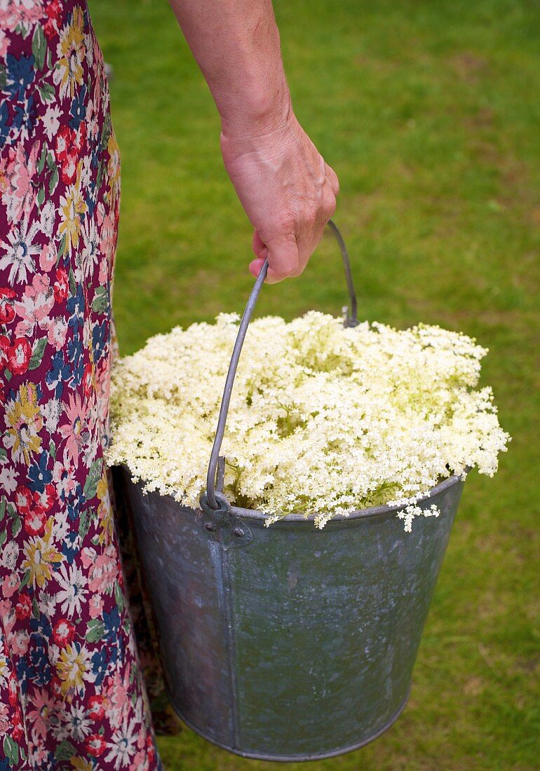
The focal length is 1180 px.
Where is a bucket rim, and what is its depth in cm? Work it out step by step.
Location: (333, 519)
Endpoints: (130, 476), (463, 479)
Size in pixels = sqrt((463 - 130)**2 + (479 - 476)**2) = 333 px
Actual size ~ 25.7 cm
Depth = focal length * actual size / size in pixels = 1180 * 25.7 / 333 = 91.1 cm
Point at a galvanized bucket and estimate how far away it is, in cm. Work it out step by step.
Location: (287, 613)
Endpoints: (241, 324), (357, 744)
Size in pixels = sqrt((357 - 241)**2 + (744 - 324)**2) = 436 px
Actual size ~ 36.8 cm
Depth = focal length * actual size / size in pixels = 1180 * 36.8 / 436 = 99.6 cm
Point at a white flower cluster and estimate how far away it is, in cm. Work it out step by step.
Location: (305, 413)
Endpoints: (113, 413), (496, 415)
Size in pixels = sqrt((496 - 113)**2 + (415 - 413)**2) = 383 px
Actual size ~ 32.5 cm
Depth = focal length * actual size / size in pixels = 1180 * 32.5 / 383 = 100.1 cm
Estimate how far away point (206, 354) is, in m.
1.082
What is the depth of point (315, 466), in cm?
93.4
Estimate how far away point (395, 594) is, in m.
0.990
